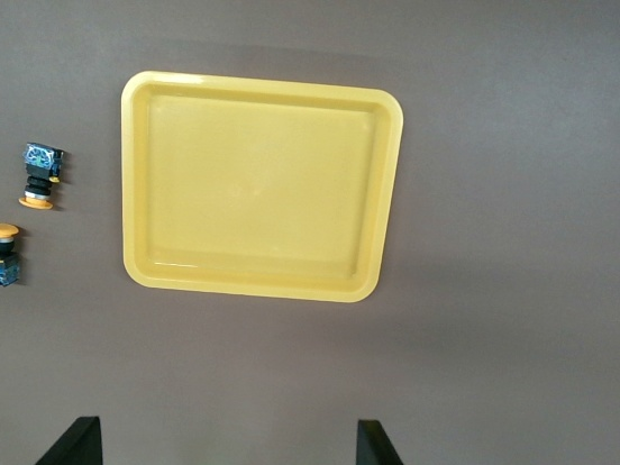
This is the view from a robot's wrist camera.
depth of the yellow tray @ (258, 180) 0.560 meters
How much left-right adjustment before the fingers are lined up with the yellow tray? Right 0.009 meters
